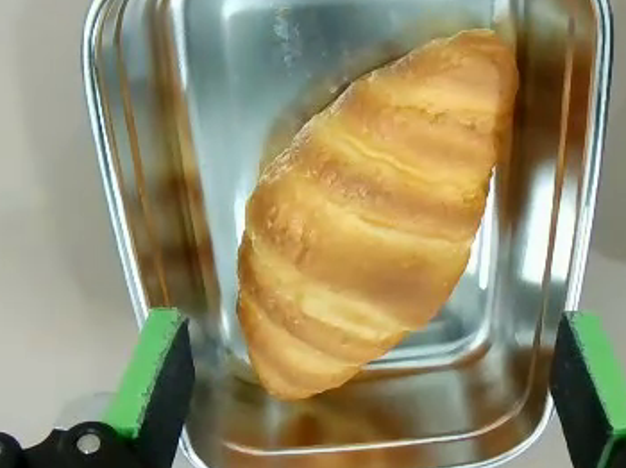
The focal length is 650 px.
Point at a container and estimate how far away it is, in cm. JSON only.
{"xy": [224, 33], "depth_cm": 19.5}
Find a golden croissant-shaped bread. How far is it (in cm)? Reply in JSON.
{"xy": [363, 215], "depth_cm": 17.9}
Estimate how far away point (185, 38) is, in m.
0.193
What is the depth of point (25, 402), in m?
0.253
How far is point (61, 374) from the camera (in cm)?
24.7
